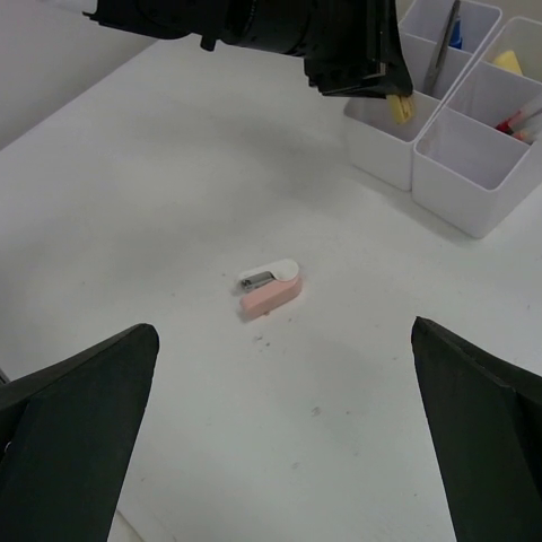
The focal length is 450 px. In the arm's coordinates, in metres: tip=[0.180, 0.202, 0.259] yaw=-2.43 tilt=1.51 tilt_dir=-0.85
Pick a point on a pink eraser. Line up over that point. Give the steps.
Pink eraser: at (263, 299)
Where the gripper would land: (343, 485)
Gap right in the picture ~ -0.063 m
Gap up in the picture ~ 0.158 m
Picture right, in the arm's axes = (cos(yaw), sin(yaw)) = (cos(-2.43), sin(-2.43)) = (-0.757, -0.653)
Picture up, in the arm's axes = (-sin(yaw), cos(yaw)) = (0.653, -0.757)
Move = gap right * picture right + gap up * picture up = -0.063 * (-0.757, -0.653) + 0.158 * (0.653, -0.757) = (0.151, -0.078) m
Target = tip + move = (0.180, 0.202) + (0.151, -0.078) = (0.331, 0.124) m
Length of the move = sqrt(0.151**2 + (-0.078)**2) = 0.170 m
Already lined up (within 0.02 m)? 0.170 >= 0.02, so no
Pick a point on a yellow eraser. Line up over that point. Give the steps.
Yellow eraser: at (506, 61)
Where the gripper would land: (343, 485)
Gap right in the picture ~ 0.186 m
Gap up in the picture ~ 0.334 m
Picture right, in the arm's axes = (cos(yaw), sin(yaw)) = (cos(-2.43), sin(-2.43)) = (-0.757, -0.653)
Picture up, in the arm's axes = (-sin(yaw), cos(yaw)) = (0.653, -0.757)
Move = gap right * picture right + gap up * picture up = 0.186 * (-0.757, -0.653) + 0.334 * (0.653, -0.757) = (0.077, -0.374) m
Target = tip + move = (0.180, 0.202) + (0.077, -0.374) = (0.257, -0.172) m
Length of the move = sqrt(0.077**2 + (-0.374)**2) = 0.382 m
Already lined up (within 0.02 m)? 0.382 >= 0.02, so no
